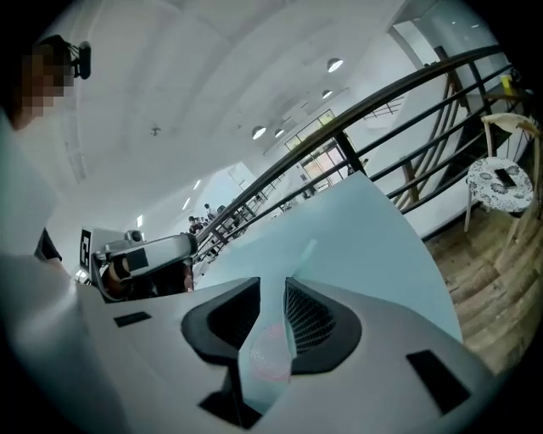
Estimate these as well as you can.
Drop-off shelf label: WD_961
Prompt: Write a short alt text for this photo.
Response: A gripper with two black ribbed fingers points over a pale tabletop beside a railing in a bright indoor space.

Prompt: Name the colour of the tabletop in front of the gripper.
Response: Pale blue-green

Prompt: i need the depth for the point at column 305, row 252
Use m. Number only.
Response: 0.419

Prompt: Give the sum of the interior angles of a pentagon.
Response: The interior angles of a simple pentagon add up to 540 degrees.

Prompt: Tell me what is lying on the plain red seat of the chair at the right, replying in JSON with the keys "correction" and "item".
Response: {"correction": "The seat is not plain red; it is white with a dark pattern.", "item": "a flat, dark rectangular object"}

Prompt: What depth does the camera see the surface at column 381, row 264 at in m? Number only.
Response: 0.204

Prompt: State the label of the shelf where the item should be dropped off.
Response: The drop-off shelf is labelled WD_961.

